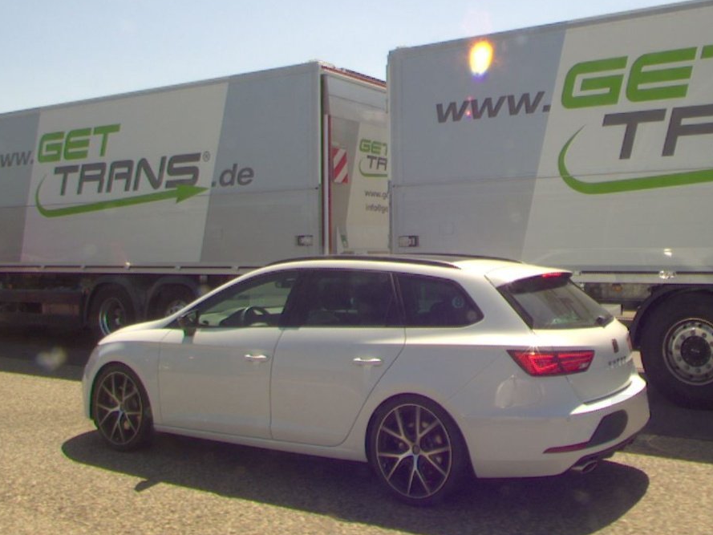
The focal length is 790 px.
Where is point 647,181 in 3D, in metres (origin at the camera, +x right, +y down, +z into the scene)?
(2.74, -0.77, 7.11)

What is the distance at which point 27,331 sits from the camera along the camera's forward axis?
49.8ft

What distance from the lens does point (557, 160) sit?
7.66 m

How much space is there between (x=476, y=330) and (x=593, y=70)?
13.1 ft

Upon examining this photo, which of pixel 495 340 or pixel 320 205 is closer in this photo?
pixel 495 340

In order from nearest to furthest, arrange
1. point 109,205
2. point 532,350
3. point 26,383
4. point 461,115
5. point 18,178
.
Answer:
point 532,350, point 461,115, point 26,383, point 109,205, point 18,178

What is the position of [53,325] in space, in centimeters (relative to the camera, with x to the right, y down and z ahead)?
(-462, 85, 1284)

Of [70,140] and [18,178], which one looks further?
[18,178]

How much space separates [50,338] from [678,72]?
36.7 feet

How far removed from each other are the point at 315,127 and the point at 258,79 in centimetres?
118

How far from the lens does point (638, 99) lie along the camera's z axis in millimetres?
7160

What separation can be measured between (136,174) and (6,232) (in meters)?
3.26

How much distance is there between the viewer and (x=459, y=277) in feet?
15.6

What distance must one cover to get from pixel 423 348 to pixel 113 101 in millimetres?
8589

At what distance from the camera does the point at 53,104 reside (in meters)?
12.6

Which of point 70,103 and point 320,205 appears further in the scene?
point 70,103

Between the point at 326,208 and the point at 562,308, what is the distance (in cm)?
529

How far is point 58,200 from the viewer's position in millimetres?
12621

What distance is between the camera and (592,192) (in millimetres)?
7446

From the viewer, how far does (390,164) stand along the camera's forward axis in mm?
8606

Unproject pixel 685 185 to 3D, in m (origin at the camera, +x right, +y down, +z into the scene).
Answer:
(3.00, -0.72, 6.89)

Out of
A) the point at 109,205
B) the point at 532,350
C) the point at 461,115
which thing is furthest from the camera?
the point at 109,205

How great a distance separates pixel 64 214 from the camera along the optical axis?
12574 mm
